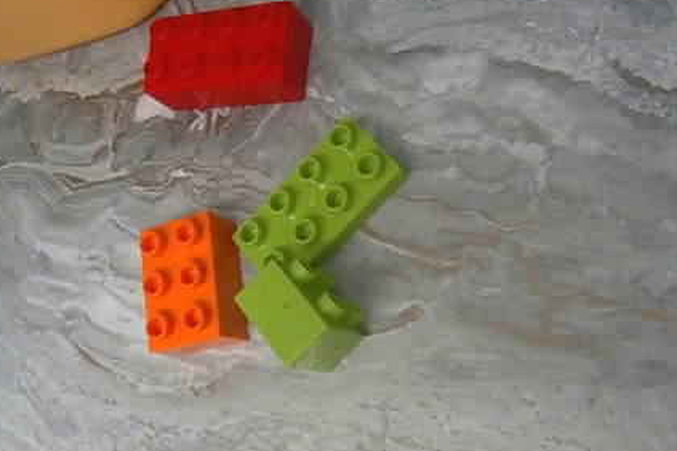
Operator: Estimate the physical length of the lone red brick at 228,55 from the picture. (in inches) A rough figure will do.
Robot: 3
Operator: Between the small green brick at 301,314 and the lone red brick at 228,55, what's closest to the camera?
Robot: small green brick
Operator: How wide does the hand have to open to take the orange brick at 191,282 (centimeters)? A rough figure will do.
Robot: 4
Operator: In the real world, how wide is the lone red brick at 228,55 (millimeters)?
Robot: 35
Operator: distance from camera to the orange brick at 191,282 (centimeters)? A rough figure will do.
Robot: 23
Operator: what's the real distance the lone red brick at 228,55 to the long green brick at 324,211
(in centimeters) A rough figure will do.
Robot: 7
